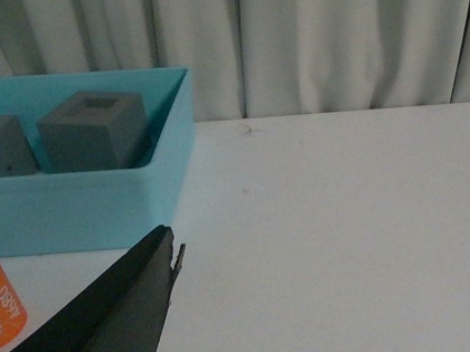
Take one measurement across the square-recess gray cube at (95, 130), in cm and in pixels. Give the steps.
True size ≈ 12.5 cm
Edge pixels: (41, 134), (147, 127)
Size in pixels = √((147 − 41)² + (134 − 127)²) = 106 px
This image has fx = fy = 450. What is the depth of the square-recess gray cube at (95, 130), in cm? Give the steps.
Distance = focal length × true size / size in pixels = 450 × 12.5 / 106 = 53.1 cm
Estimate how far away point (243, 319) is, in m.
0.39
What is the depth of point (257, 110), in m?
0.69
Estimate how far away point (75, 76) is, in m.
0.59
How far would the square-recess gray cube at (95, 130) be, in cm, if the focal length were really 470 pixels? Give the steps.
Distance = focal length × true size / size in pixels = 470 × 12.5 / 106 = 55.4 cm
